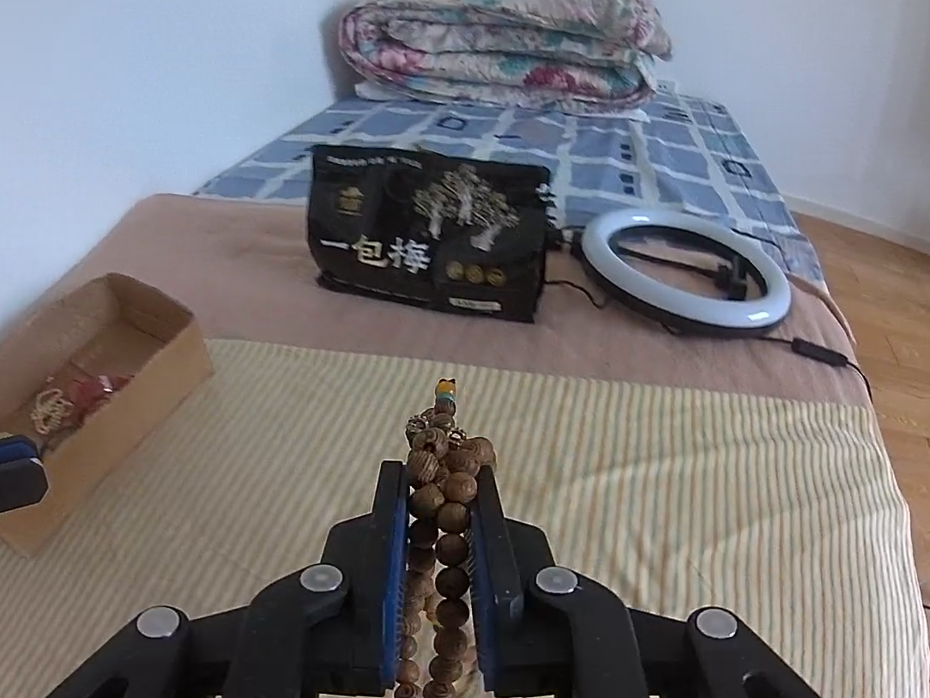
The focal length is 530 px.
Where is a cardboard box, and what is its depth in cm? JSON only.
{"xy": [115, 325], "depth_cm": 49.9}
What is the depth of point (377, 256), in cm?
50.9
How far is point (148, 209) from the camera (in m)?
0.711
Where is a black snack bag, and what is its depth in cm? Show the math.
Position in the image: (401, 224)
Endpoints: (417, 305), (436, 153)
Apparent size = √((436 − 417)² + (305 − 153)²) = 153 px
Physical size ≈ 14.8 cm
Depth = focal length × physical size ÷ apparent size = 530 × 14.8 ÷ 153 = 51.3 cm
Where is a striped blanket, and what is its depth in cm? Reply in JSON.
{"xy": [763, 507], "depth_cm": 31.7}
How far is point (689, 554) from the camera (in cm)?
30.2
